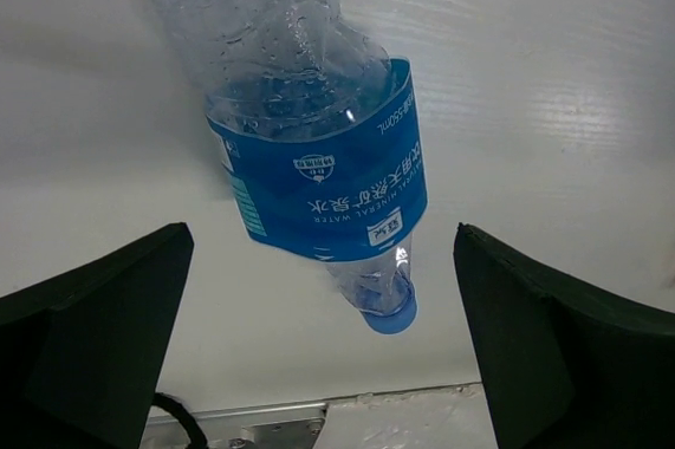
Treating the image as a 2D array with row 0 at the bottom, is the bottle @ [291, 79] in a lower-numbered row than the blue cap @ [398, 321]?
no

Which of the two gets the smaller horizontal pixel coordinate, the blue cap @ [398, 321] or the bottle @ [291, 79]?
the bottle

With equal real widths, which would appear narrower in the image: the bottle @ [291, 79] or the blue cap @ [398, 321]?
the blue cap

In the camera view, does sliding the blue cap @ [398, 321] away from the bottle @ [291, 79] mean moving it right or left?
right

